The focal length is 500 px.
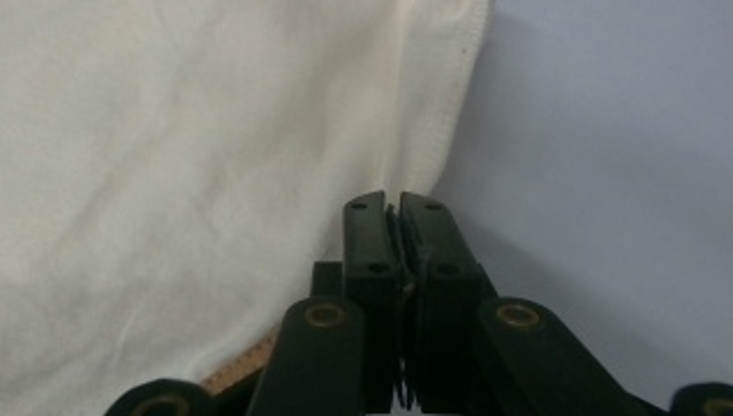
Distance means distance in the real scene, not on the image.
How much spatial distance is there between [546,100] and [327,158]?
61 mm

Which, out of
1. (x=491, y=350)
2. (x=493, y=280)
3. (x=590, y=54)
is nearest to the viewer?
(x=491, y=350)

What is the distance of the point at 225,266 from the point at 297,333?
0.216 feet

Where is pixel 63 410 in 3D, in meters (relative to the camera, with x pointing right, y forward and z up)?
(-0.075, 0.120, -0.050)

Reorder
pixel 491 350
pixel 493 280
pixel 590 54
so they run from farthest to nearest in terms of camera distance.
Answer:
pixel 590 54 → pixel 493 280 → pixel 491 350

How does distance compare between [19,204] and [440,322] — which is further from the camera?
[19,204]

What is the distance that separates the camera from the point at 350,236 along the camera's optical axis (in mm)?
92

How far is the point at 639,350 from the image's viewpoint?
112 millimetres

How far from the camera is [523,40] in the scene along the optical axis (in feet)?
0.471

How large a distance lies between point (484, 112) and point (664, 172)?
4.6 cm

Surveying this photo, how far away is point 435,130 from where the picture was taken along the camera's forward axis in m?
0.121

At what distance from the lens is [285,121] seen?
0.484 ft

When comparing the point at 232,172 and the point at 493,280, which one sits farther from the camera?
the point at 232,172

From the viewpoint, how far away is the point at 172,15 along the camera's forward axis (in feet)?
0.529

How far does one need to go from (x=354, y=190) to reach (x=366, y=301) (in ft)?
0.184

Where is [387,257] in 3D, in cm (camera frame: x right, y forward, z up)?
(0.3, 8.5, -0.8)

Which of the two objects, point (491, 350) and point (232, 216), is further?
point (232, 216)

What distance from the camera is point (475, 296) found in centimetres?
7.7

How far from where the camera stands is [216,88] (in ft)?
0.503

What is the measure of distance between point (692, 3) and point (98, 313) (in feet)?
0.605

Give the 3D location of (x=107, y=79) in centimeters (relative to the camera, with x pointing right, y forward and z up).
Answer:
(-8.5, 16.0, 4.2)

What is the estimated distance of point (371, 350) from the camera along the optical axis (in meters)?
0.081

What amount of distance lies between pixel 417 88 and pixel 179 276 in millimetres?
79
